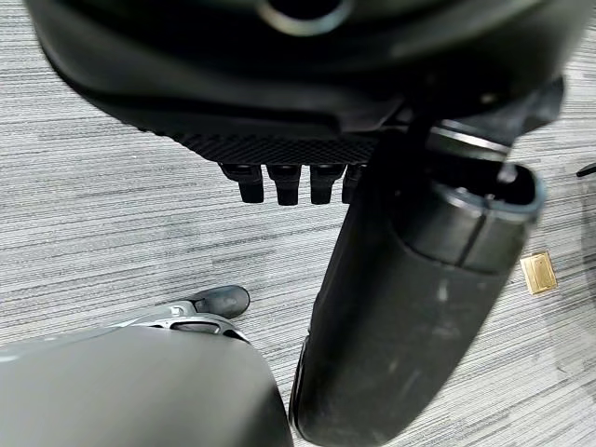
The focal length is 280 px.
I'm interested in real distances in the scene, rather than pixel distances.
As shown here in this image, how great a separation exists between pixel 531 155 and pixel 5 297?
136.2cm

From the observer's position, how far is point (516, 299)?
0.80 m

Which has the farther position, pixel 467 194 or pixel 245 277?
pixel 245 277

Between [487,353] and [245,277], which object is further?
[487,353]

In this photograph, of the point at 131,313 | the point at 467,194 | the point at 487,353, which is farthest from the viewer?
the point at 487,353

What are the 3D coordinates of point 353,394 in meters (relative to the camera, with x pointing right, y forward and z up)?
(0.010, 0.066, -0.037)

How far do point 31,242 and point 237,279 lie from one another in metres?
0.36

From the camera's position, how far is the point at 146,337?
0.434 ft

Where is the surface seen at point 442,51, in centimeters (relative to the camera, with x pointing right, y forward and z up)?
(2.0, 4.3, 2.7)

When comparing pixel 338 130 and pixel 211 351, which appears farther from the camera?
pixel 211 351

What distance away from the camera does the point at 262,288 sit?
58.7cm

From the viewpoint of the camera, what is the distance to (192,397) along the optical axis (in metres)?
0.09

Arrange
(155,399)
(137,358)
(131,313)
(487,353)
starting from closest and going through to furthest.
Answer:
(155,399)
(137,358)
(131,313)
(487,353)

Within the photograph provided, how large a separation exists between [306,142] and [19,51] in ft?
2.54

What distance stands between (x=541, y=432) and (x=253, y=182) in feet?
3.49

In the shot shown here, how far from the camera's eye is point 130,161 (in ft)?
1.79

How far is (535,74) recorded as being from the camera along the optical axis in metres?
0.04

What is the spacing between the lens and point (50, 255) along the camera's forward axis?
49.7 cm

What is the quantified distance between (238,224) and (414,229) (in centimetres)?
56.6

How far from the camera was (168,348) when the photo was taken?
4.82 inches

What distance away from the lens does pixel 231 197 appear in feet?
1.93

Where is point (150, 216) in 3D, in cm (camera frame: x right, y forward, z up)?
(-31.3, 54.3, 3.3)

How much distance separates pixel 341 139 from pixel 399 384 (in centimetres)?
5.7
